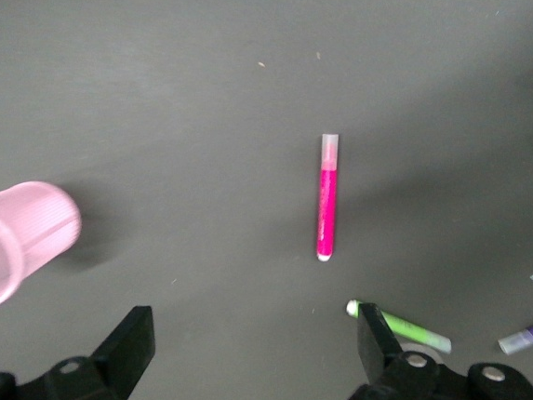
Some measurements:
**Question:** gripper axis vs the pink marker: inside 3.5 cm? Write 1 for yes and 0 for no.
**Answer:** 0

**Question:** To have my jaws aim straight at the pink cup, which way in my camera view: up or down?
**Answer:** To aim directly at the pink cup, the end effector must shift, in its own camera frame, up.

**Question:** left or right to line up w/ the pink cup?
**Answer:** For alignment with the pink cup, the direction of travel is left.

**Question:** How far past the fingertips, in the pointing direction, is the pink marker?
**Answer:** To be level with the pink marker, the gripper must still advance 20.9 cm.

